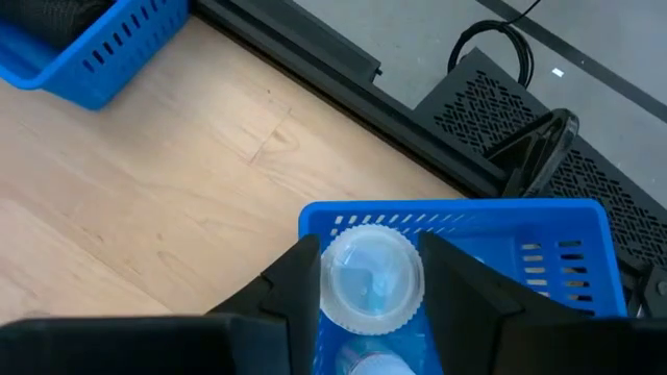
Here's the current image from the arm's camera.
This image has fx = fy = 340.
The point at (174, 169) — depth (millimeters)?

The camera is 215 mm from the point at (174, 169).

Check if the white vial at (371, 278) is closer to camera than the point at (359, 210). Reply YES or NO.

YES

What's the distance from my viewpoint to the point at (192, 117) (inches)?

Around 8.8 in.

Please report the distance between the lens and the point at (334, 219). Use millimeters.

164 mm, roughly.

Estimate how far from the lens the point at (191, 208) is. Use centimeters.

Roughly 21.1 cm.

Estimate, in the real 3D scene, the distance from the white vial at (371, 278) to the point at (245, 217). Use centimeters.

Estimated: 13.3 cm.

